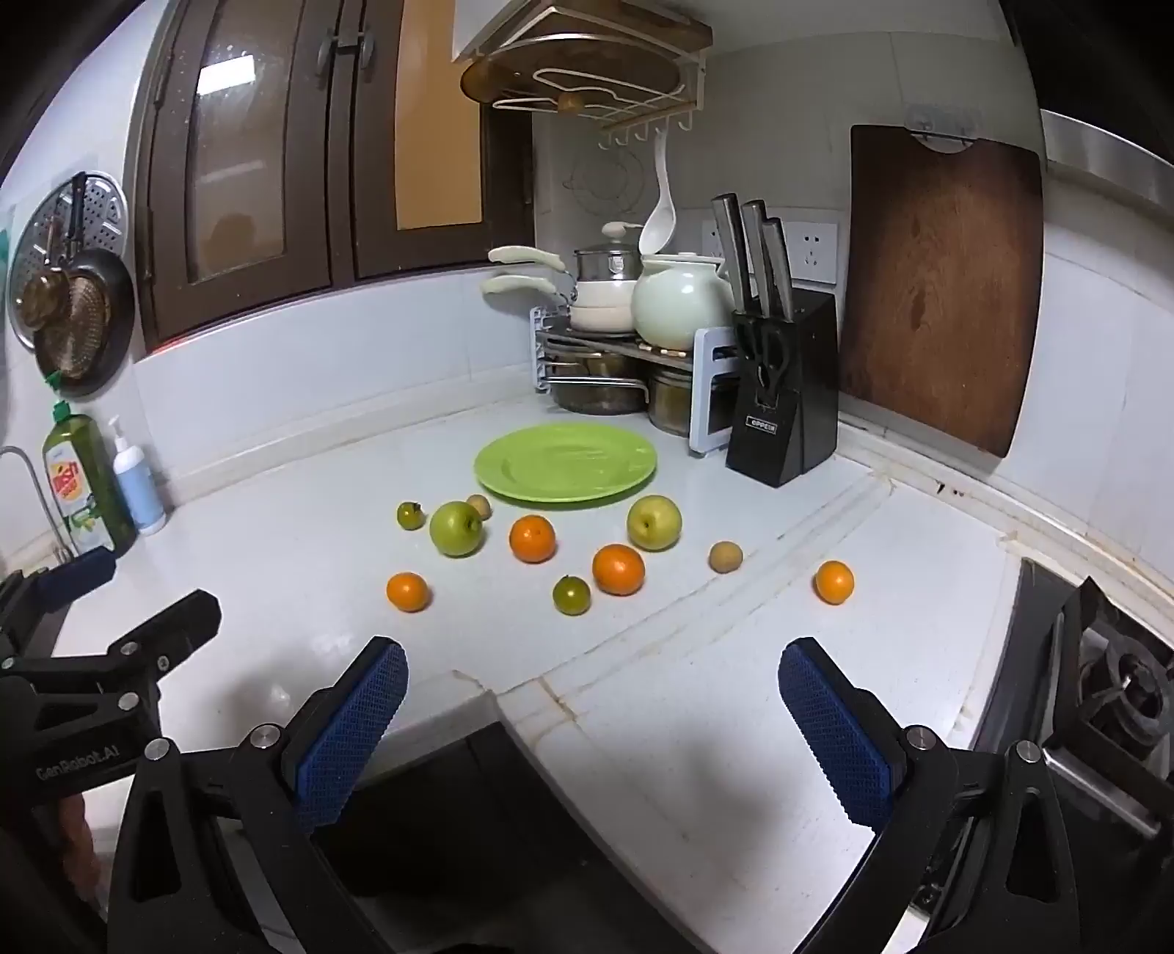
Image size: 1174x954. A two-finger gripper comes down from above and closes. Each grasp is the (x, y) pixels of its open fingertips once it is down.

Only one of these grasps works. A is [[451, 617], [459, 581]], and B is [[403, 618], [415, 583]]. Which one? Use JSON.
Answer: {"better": "B", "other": "misses"}

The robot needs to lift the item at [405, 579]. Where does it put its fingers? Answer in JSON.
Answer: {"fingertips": [[375, 605], [444, 593]]}

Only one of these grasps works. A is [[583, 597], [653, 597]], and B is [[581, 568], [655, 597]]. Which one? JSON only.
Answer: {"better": "B", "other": "slips"}

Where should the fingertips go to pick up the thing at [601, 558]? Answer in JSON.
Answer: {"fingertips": [[566, 575], [671, 586]]}

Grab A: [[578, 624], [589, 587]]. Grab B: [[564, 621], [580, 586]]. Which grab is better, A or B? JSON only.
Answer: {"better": "B", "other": "blocked"}

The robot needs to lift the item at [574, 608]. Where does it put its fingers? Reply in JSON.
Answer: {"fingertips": [[546, 597], [599, 608]]}

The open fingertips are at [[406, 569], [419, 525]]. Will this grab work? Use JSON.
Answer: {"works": false, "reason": "misses"}

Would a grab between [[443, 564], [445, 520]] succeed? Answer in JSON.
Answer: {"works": true}

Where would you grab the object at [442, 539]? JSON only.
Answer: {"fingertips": [[418, 547], [497, 528]]}

